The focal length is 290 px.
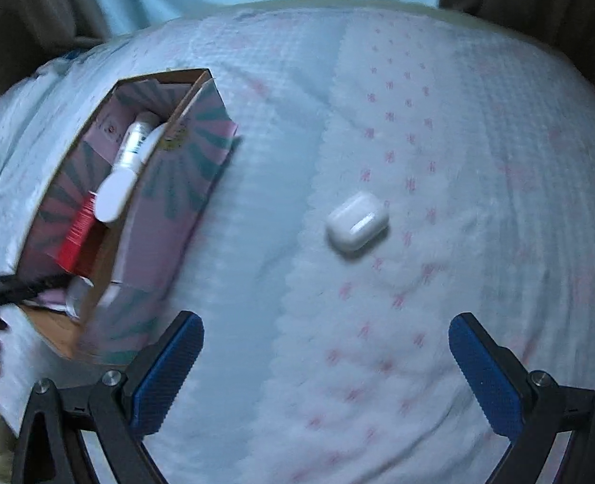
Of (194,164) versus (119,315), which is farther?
(194,164)

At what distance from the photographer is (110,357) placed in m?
0.232

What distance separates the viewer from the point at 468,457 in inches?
6.77

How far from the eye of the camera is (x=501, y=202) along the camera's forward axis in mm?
249

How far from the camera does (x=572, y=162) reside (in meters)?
0.244

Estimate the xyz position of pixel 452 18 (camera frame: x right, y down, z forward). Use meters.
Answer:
(0.281, -0.423, 0.377)

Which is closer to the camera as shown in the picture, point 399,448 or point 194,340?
point 194,340

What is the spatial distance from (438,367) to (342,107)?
0.995 feet

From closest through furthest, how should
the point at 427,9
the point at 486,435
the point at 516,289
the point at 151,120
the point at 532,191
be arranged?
1. the point at 486,435
2. the point at 516,289
3. the point at 532,191
4. the point at 151,120
5. the point at 427,9

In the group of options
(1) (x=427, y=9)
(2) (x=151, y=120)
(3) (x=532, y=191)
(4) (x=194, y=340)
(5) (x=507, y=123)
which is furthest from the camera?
(1) (x=427, y=9)

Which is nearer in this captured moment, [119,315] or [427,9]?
[119,315]

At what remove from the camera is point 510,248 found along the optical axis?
23.1 cm

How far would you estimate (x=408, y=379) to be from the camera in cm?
21.6

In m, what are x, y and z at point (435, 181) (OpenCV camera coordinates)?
(0.141, -0.062, 0.274)

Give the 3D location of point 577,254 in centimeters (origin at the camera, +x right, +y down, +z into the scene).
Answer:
(29.9, 1.7, 20.8)

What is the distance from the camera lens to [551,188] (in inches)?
9.46

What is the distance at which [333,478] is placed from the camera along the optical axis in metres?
0.191

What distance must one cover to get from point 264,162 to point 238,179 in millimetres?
35

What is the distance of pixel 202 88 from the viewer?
27.0cm

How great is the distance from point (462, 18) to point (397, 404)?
63.6 centimetres

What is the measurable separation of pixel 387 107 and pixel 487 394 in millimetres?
332

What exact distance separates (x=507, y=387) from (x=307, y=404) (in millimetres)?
201

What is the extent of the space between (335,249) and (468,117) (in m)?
0.237
